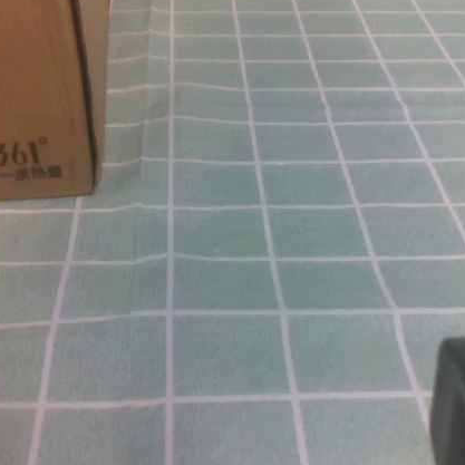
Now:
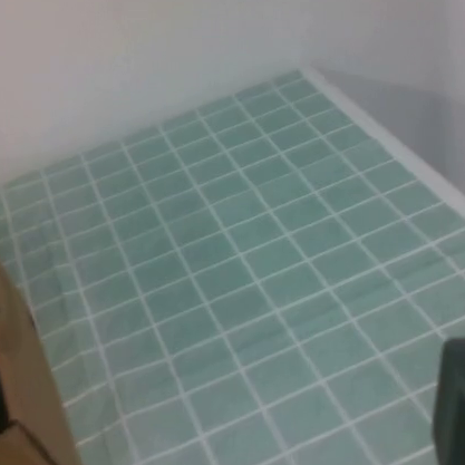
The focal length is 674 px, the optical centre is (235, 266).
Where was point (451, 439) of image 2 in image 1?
on the gripper
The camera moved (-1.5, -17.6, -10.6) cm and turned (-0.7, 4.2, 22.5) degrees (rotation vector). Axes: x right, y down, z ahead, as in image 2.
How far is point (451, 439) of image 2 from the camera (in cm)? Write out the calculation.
Same point in image 1: it moves with the camera, so can't triangulate
Depth ≈ 10.8 cm
